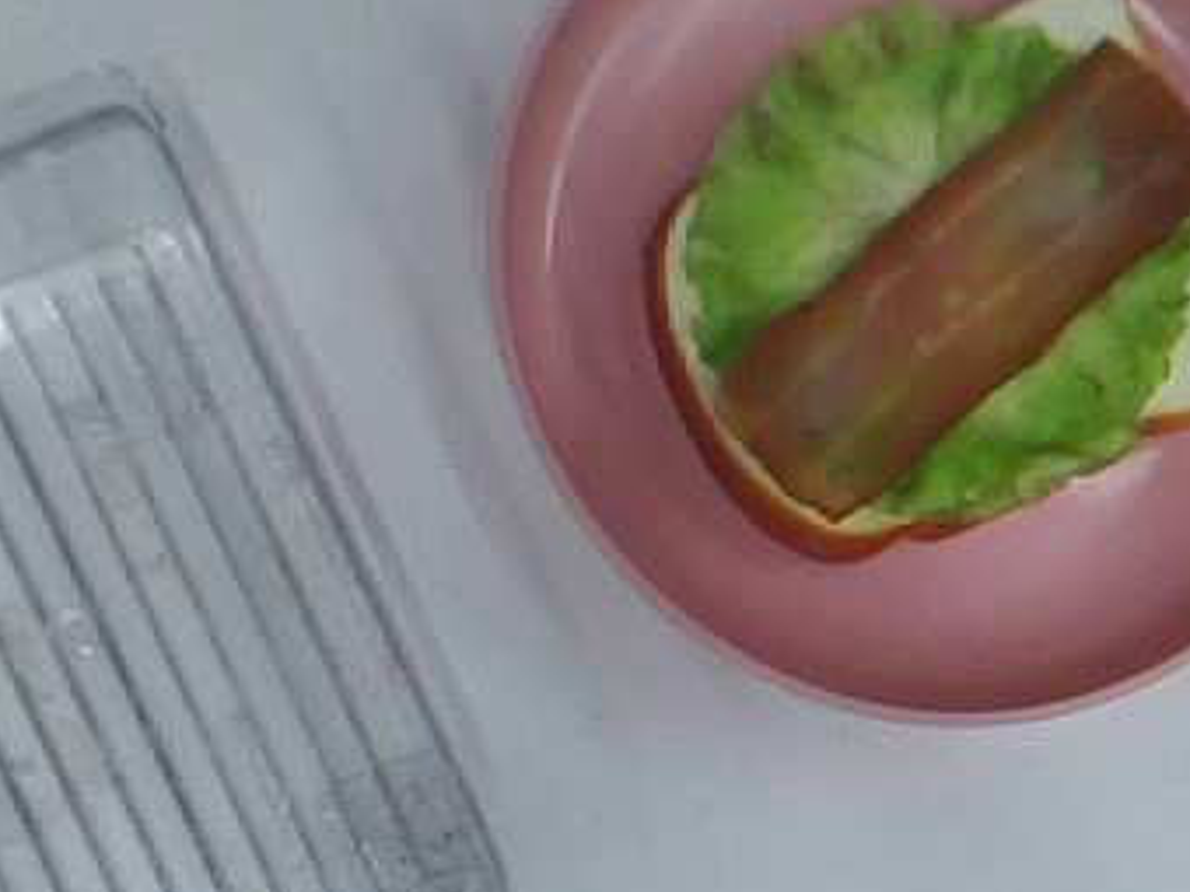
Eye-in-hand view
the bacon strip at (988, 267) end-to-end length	5 in
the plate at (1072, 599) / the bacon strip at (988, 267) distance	3 in
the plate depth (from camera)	16 in
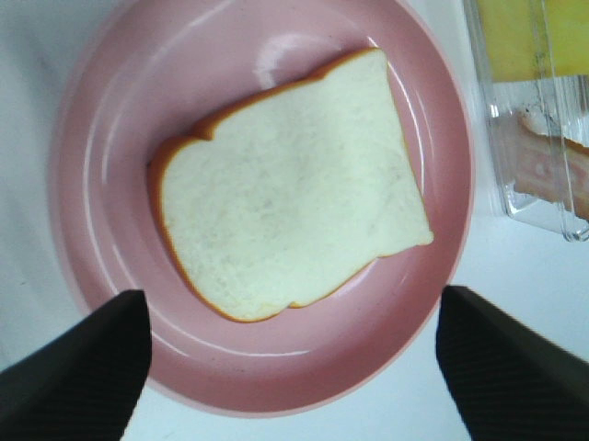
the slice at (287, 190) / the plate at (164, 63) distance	3 in
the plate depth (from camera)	8 in
